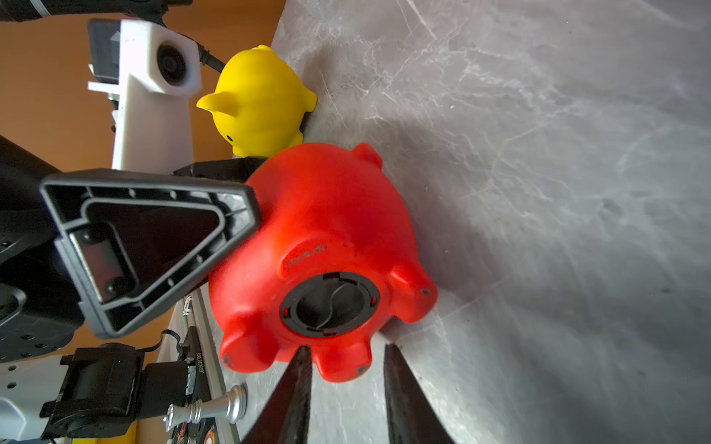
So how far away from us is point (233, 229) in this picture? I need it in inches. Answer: 3.8
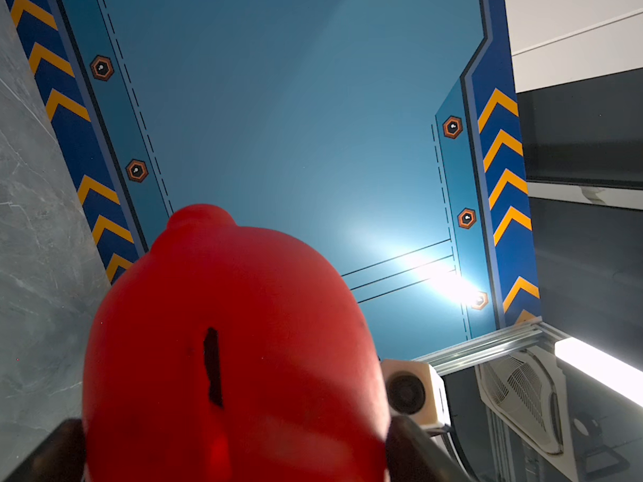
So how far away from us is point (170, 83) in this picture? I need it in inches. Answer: 26.3
